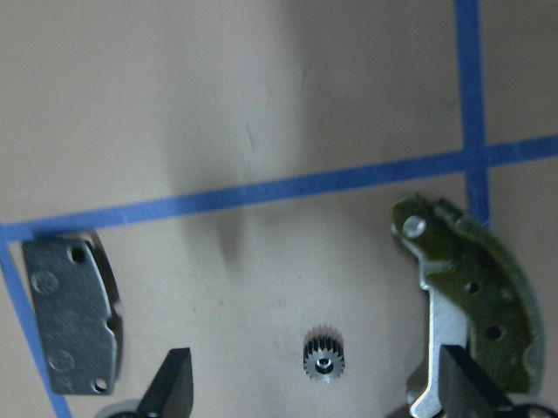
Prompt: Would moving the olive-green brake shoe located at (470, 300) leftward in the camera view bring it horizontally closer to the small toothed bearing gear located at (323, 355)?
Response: yes

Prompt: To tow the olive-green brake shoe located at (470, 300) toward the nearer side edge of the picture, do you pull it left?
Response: no

